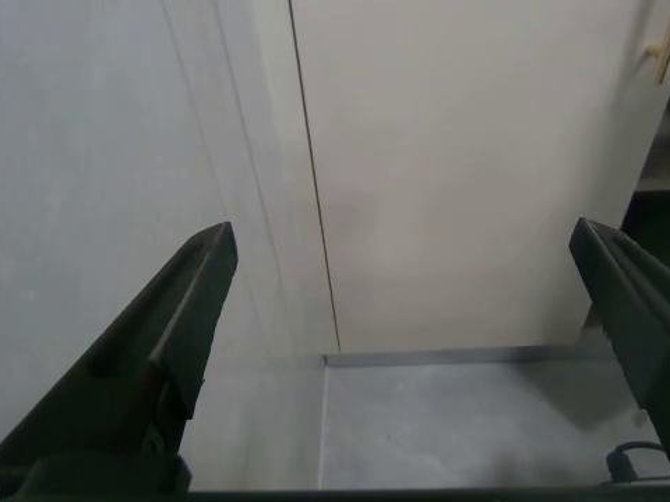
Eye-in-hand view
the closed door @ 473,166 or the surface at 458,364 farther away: the surface at 458,364
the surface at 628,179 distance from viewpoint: 20.9in
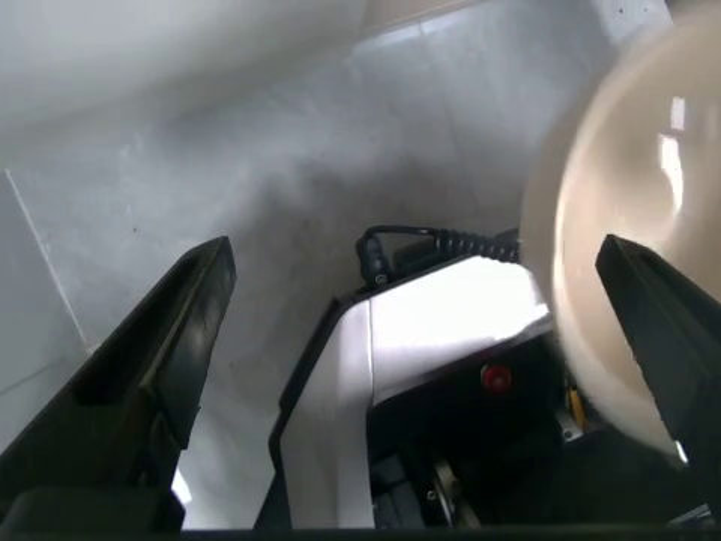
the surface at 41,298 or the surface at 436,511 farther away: the surface at 41,298
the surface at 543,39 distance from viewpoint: 25.8in
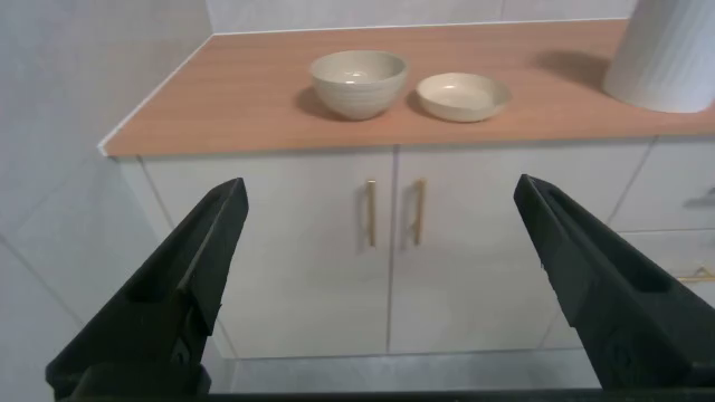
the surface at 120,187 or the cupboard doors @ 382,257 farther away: the cupboard doors @ 382,257
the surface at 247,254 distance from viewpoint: 26.8in
